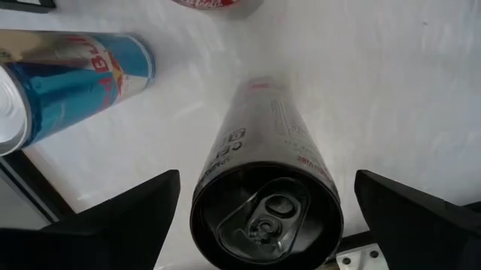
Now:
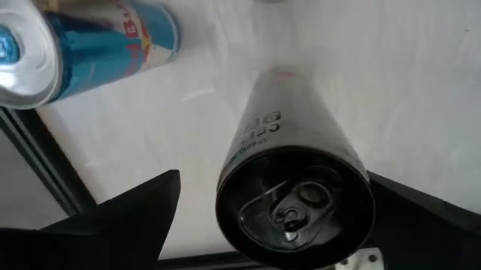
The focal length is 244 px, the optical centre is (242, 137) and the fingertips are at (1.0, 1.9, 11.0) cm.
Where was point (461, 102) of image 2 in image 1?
[434, 89]
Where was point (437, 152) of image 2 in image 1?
[423, 142]
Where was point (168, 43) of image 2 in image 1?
[142, 71]
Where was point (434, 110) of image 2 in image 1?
[411, 100]
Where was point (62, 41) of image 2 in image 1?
[26, 88]
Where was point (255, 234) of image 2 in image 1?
[234, 249]
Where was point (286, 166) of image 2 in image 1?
[254, 180]
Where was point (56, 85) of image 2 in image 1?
[27, 130]
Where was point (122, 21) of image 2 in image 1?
[90, 58]
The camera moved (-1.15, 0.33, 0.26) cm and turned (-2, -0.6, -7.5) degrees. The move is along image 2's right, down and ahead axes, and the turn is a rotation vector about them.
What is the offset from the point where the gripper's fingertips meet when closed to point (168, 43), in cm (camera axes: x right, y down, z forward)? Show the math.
Match in image 1: (142, 71)
Lens distortion: small
With the camera's turn undone = (142, 71) rotated by (2, 0.6, 7.5) degrees = (154, 50)
Parallax in x = 154 − 168 = -14 px
Pixels from centre = 154 − 242 = -88 px
Depth = (focal length × move right − pixels from centre × move ahead) / parallax = (244 × (-1.15) − (-88) × 0.26) / (-14) = (-280.6 − (-22.88)) / (-14) = -257.72 / (-14) = 18.4 cm
Right of the camera = (x − centre x) × depth / focal length = (168 − 242) × 18.4 / 244 = -5.6 cm
Down from the camera = (y − centre y) × depth / focal length = (43 − 137) × 18.4 / 244 = -7.1 cm
Offset = (right, down, depth) − fingertips = (-5.6, -7.1, 18.4) − (1.0, 1.9, 11.0) = (-6.6, -9.0, 7.4) cm
Between the fingers? no
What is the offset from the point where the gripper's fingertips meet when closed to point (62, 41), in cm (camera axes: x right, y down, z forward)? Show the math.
Match in image 1: (26, 88)
Lens distortion: small
With the camera's turn undone = (26, 88) rotated by (2, 0.6, 7.5) degrees = (37, 52)
Parallax in x = 37 − 62 = -25 px
Pixels from centre = 37 − 242 = -205 px
Depth = (focal length × move right − pixels from centre × move ahead) / parallax = (244 × (-1.15) − (-205) × 0.26) / (-25) = (-280.6 − (-53.3)) / (-25) = -227.3 / (-25) = 9.1 cm
Right of the camera = (x − centre x) × depth / focal length = (62 − 242) × 9.1 / 244 = -6.7 cm
Down from the camera = (y − centre y) × depth / focal length = (41 − 137) × 9.1 / 244 = -3.6 cm
Offset = (right, down, depth) − fingertips = (-6.7, -3.6, 9.1) − (1.0, 1.9, 11.0) = (-7.7, -5.5, -1.9) cm
Between the fingers? no
